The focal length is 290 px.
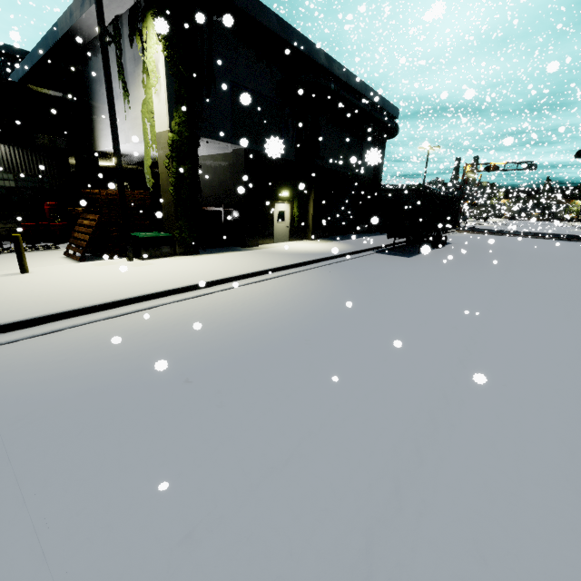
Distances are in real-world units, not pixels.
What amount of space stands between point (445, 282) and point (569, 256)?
15.1m

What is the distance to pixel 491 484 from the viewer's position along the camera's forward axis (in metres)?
2.85

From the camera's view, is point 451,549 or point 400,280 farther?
point 400,280

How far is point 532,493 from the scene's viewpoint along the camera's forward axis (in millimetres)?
2779

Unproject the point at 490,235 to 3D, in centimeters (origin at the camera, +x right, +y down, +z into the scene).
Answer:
(2323, -637, 3372)

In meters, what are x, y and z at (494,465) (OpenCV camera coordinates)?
(2.16, 1.85, 3.07)

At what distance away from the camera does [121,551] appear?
7.25 ft

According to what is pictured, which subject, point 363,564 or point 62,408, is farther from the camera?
point 62,408

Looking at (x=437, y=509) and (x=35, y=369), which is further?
(x=35, y=369)

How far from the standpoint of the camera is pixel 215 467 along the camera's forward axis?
293cm

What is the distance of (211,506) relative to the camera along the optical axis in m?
2.54

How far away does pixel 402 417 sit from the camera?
12.3ft

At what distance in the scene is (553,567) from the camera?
2.20 meters

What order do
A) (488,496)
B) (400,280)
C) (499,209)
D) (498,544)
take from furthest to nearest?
(499,209), (400,280), (488,496), (498,544)

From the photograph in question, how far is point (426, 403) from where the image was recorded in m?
4.01

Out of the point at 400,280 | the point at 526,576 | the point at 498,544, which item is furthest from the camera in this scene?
the point at 400,280

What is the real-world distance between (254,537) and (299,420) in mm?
1399

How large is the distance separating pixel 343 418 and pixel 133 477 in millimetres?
2348

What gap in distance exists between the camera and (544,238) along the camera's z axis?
1246 inches

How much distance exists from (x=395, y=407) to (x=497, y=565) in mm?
1785

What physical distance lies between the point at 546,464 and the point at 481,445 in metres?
0.60

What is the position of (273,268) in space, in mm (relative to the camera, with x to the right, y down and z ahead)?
(-637, -844, 11023)

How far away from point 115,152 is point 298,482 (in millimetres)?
11689
